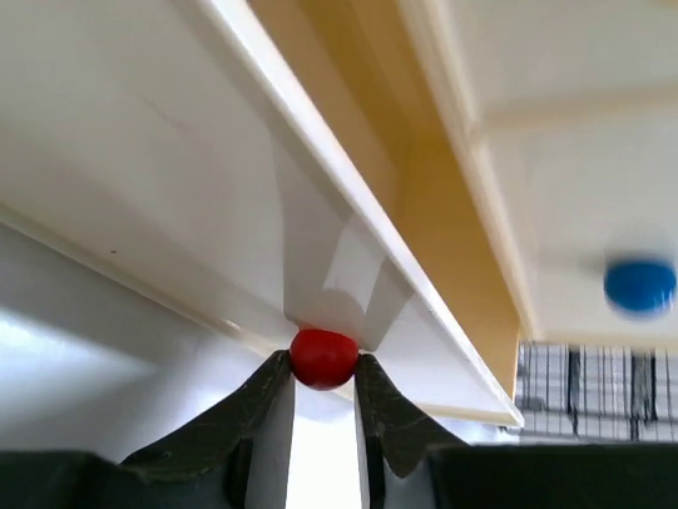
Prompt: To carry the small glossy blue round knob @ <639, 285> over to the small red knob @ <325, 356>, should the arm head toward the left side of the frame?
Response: yes

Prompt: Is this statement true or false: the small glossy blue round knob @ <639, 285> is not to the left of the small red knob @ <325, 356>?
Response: true

